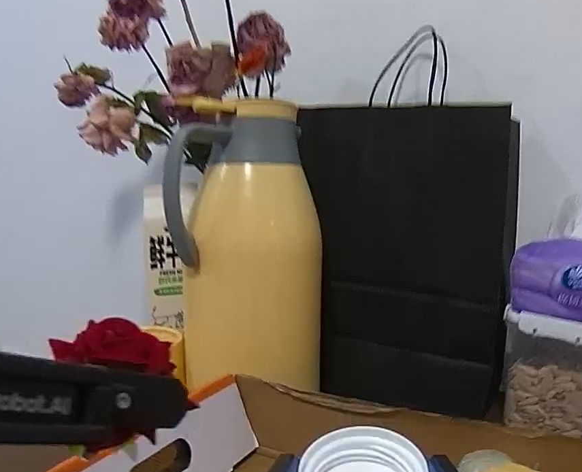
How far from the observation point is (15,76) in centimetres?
109.1

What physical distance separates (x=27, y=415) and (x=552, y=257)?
1.452 ft

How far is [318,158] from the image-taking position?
0.572m

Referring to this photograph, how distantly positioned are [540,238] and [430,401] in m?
0.230

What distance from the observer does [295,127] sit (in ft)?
1.600

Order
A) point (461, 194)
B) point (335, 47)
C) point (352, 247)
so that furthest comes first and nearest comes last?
point (335, 47)
point (352, 247)
point (461, 194)

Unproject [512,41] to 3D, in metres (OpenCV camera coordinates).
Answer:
(0.253, -0.249, 0.542)

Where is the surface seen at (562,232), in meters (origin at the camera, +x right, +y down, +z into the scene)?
(0.277, -0.013, 0.473)

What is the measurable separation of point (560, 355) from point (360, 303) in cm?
21.9

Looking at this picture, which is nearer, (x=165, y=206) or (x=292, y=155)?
(x=165, y=206)

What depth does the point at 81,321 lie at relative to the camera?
3.222ft

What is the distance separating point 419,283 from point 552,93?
28.1 cm

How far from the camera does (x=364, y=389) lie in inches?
21.16

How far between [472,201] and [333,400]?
0.776 feet

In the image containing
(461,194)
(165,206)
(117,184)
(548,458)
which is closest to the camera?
(548,458)

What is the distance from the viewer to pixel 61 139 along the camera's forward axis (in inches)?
38.82

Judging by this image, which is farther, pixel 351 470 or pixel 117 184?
pixel 117 184

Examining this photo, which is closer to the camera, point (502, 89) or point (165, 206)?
point (165, 206)

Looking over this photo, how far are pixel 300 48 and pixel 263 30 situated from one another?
0.190 meters

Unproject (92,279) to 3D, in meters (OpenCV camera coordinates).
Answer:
(-0.395, 0.071, 0.952)

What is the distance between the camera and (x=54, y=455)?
39.6 cm

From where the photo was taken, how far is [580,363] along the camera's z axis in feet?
1.302

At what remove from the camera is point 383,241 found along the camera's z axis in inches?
20.84
